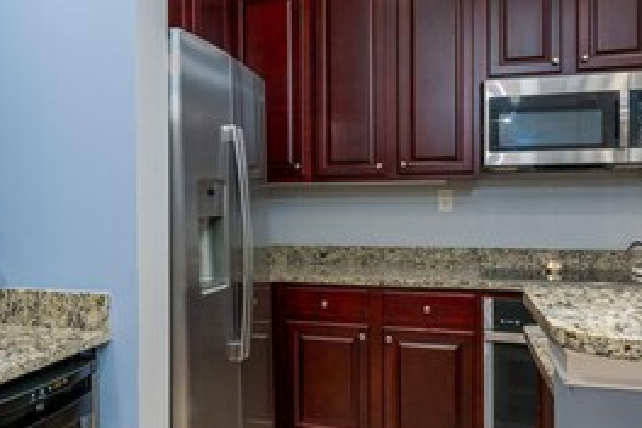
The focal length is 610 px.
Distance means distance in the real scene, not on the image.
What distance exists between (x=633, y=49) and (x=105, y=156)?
247cm

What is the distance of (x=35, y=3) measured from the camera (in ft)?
5.58

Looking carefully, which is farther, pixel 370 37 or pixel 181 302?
pixel 370 37

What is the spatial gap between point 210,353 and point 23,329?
60cm

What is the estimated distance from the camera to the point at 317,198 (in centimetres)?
365

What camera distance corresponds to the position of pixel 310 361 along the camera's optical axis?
10.0ft

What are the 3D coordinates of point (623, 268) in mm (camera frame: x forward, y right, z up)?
(3230, 1443, -264)

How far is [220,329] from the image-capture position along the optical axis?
207 cm

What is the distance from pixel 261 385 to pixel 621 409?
5.65 feet

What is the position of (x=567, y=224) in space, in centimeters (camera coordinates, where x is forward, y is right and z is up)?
(338, 124, -5)

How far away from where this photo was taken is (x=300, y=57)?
326cm

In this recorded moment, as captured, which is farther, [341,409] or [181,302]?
[341,409]

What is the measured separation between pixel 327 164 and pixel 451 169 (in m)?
0.62

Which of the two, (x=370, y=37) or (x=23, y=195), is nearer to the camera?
(x=23, y=195)

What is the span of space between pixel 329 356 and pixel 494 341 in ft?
2.49

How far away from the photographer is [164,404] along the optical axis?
1803mm

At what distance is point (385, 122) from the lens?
3213 millimetres

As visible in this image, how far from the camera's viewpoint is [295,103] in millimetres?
3274

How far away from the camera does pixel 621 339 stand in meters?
0.86

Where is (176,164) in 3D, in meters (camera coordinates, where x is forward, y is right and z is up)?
(1.83, -0.45, 0.15)

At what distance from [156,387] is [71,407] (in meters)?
0.32
